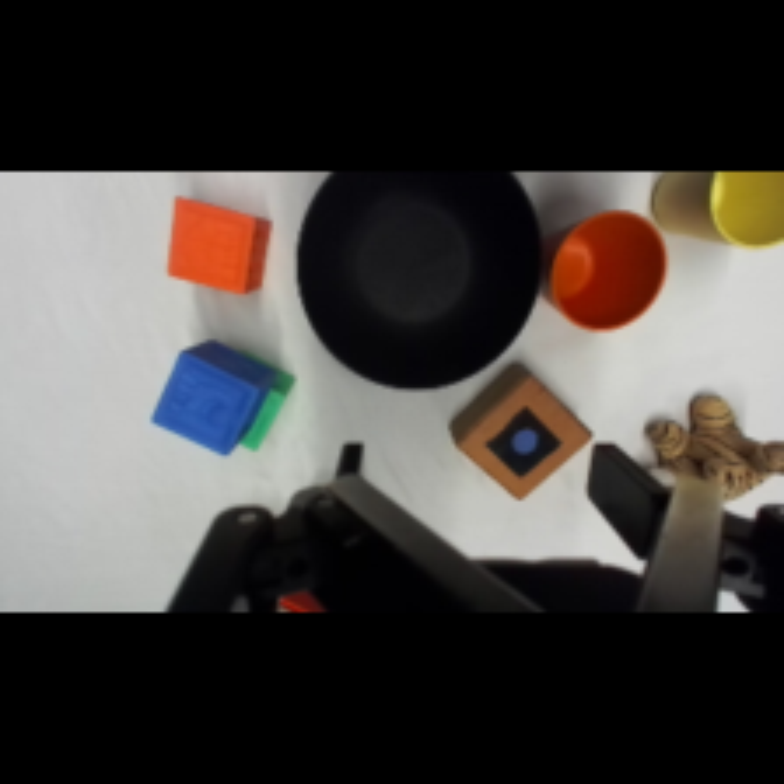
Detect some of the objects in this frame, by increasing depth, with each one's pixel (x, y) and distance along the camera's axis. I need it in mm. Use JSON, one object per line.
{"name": "blue block", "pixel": [211, 397], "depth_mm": 283}
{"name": "orange block", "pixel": [211, 246], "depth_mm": 300}
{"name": "yellow cup", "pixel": [740, 208], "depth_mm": 328}
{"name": "orange cup", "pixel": [607, 271], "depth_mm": 343}
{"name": "black bowl", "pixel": [407, 278], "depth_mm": 360}
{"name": "green block", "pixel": [285, 383], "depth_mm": 361}
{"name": "brown wooden block", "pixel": [516, 432], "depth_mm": 369}
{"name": "ginger root", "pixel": [715, 449], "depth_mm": 386}

